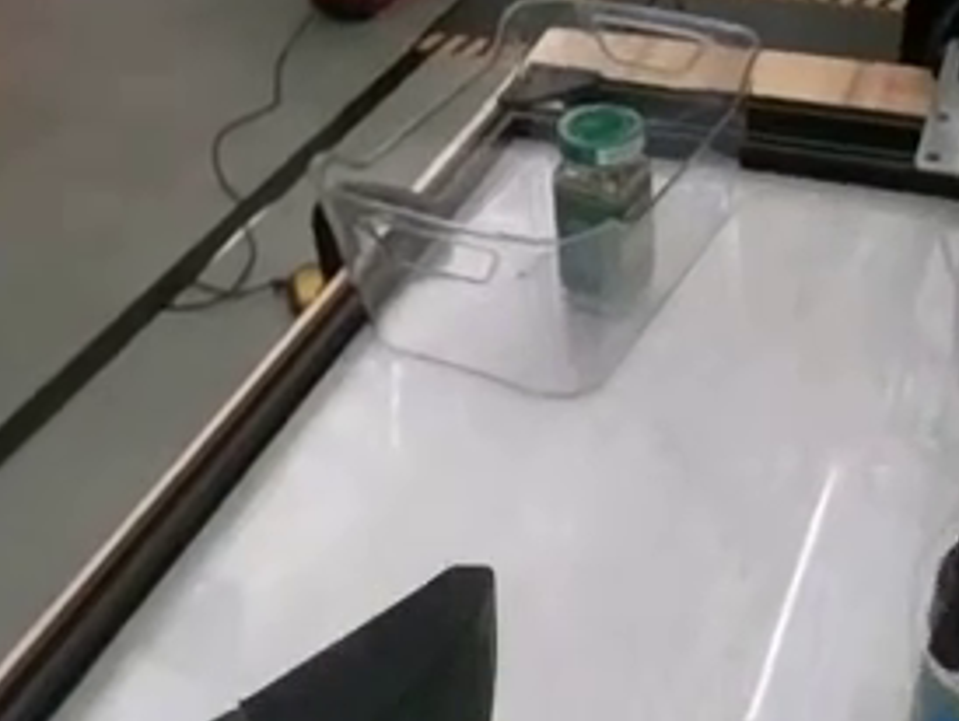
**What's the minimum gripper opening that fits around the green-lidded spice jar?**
Best guess: 1.9 inches.

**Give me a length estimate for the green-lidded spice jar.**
Probably 4.2 inches.

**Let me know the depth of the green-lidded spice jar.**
It's roughly 23.3 inches from the lens.

